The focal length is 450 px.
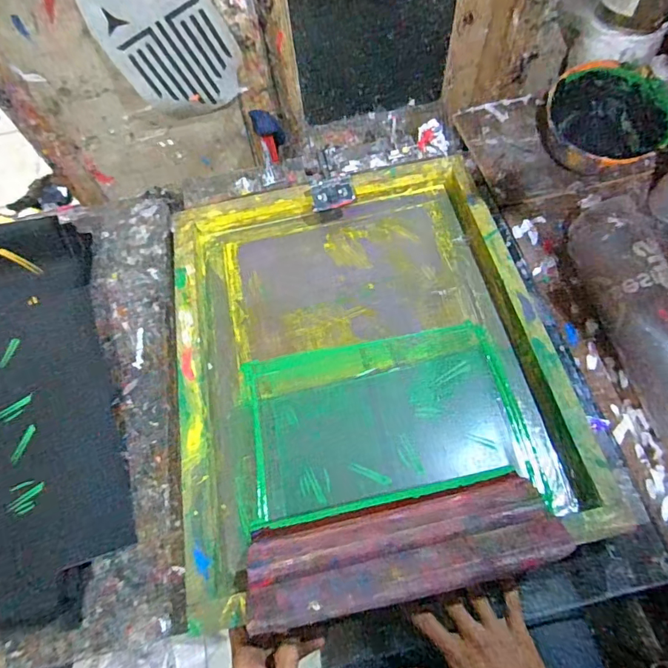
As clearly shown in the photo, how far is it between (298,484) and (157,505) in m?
0.17

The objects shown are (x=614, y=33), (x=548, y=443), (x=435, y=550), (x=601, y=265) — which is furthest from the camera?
(x=614, y=33)

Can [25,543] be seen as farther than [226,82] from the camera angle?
No

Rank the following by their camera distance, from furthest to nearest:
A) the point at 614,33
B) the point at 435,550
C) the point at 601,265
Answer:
the point at 614,33 > the point at 601,265 > the point at 435,550

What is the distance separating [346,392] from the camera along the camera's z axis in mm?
574

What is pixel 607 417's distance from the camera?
56.4cm

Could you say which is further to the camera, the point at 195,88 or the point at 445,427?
the point at 195,88

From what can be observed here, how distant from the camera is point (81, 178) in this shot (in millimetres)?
807

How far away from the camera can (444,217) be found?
27.34 inches

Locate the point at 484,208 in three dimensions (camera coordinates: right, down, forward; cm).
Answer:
(21.6, -18.0, 65.2)

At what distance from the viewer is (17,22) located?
22.89 inches

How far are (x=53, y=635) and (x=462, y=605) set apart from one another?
443mm

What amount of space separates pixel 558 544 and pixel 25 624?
572mm

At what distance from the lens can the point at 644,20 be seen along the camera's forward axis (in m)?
0.63

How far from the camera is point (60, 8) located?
0.58m

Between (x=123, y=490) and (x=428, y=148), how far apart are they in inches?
25.60

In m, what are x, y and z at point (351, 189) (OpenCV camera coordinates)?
(0.027, -0.216, 0.678)

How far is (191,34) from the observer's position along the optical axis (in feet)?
2.07

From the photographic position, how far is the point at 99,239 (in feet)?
2.41

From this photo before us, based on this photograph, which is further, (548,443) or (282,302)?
(282,302)

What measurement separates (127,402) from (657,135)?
853 millimetres

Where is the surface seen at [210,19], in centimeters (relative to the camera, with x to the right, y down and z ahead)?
(-17.0, -43.2, 62.2)

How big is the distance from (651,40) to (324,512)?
79.1cm
